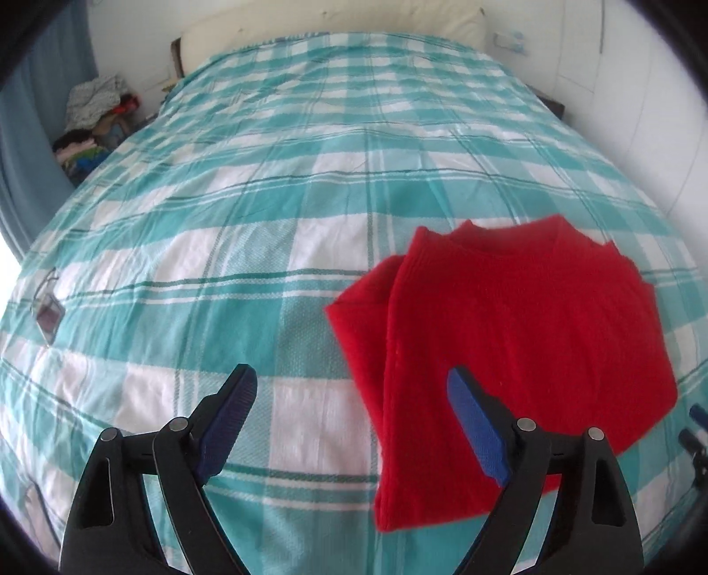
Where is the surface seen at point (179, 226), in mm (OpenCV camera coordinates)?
(-229, -90, 307)

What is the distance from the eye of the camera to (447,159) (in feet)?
1.166

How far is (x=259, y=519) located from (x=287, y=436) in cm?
7.2

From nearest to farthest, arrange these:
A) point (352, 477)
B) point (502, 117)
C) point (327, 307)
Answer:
point (352, 477) < point (327, 307) < point (502, 117)

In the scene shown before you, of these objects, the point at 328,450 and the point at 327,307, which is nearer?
the point at 328,450

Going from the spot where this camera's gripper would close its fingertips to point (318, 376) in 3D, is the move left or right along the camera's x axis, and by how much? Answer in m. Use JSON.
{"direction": "left", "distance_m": 0.024}

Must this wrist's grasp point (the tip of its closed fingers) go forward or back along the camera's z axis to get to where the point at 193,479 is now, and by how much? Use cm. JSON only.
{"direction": "back", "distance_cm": 8.3}

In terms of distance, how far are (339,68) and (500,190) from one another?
902mm

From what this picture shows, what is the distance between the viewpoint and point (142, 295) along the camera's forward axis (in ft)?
0.811

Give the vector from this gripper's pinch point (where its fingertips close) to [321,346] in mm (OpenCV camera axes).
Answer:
(-23, 7, 81)

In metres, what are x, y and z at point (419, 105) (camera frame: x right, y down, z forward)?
(0.171, -0.467, 0.546)

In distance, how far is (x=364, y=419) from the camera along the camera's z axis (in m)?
0.184

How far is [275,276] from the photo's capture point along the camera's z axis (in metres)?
0.247

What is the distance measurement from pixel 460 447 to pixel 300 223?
0.256 metres

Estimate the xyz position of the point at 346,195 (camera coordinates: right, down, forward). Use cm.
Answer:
(-0.5, -11.6, 30.9)

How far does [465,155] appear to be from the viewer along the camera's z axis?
1.213ft

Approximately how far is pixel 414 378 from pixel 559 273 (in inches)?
7.74

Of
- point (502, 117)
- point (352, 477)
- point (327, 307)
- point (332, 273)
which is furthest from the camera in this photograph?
point (502, 117)

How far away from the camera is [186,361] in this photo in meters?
0.206

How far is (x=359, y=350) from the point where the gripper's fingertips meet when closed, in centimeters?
5.9

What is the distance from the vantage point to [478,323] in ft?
0.624

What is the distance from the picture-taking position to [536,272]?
22.5 centimetres

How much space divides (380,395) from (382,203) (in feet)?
0.686

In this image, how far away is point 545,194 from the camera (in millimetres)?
305

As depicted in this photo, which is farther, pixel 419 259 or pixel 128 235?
pixel 128 235

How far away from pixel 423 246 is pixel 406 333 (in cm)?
7.9
